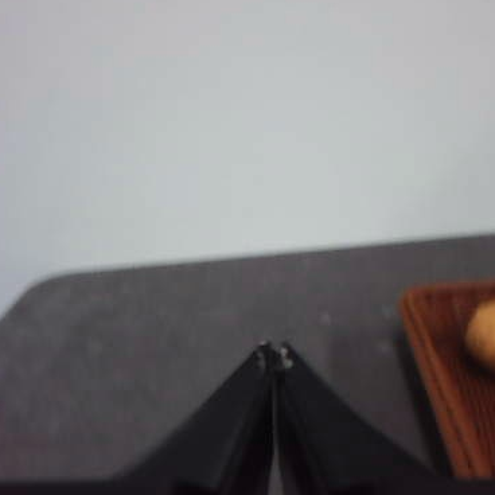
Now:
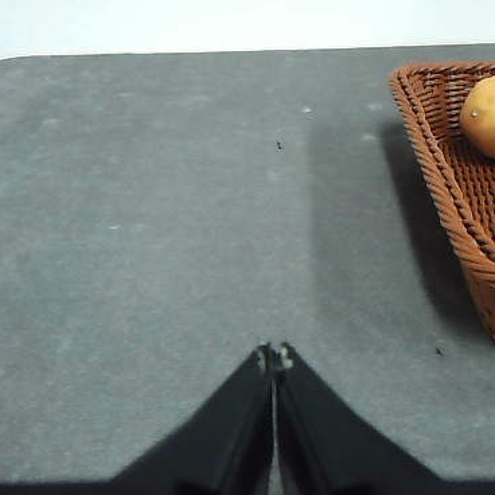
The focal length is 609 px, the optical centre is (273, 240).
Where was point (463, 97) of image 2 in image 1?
[466, 318]
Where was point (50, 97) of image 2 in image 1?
[94, 317]
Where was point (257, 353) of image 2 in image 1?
on the gripper
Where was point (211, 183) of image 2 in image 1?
hidden
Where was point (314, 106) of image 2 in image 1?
[332, 314]
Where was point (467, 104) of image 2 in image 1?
[470, 330]
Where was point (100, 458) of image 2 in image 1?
out of view
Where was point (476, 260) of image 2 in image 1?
out of view
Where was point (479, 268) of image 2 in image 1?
out of view
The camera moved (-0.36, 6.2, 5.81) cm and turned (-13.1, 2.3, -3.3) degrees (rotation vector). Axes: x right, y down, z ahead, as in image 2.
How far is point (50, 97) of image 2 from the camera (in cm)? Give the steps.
In image 1: (94, 317)
Lens distortion: small
With the camera's turn undone = (94, 317) rotated by (13.1, -2.3, 3.3) degrees = (67, 166)
Shift in y = 166 − 97 = 69 px
Pixels from centre = 166 − 240 = -74 px
Depth = (focal length × move down − pixels from centre × move ahead) / shift = (609 × 6.2 − (-74) × 5.81) / 69 = (3775.8 − (-429.94)) / 69 = 4205.74 / 69 = 61.0 cm
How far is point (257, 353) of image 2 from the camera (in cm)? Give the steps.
In image 1: it moves with the camera, so can't triangulate
Depth ≈ 12.4 cm
